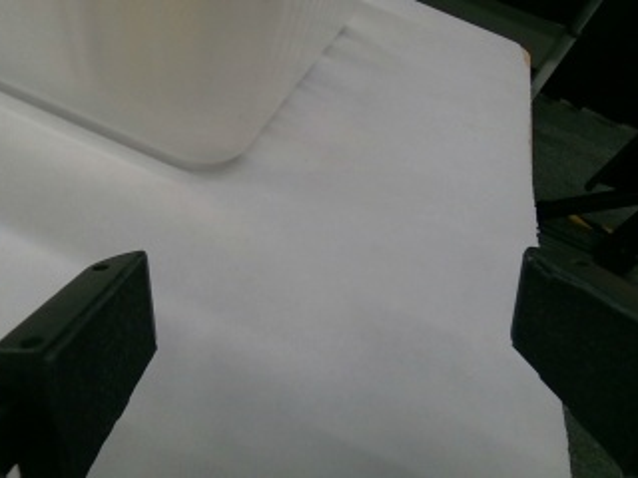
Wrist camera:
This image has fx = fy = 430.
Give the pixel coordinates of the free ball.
not in view
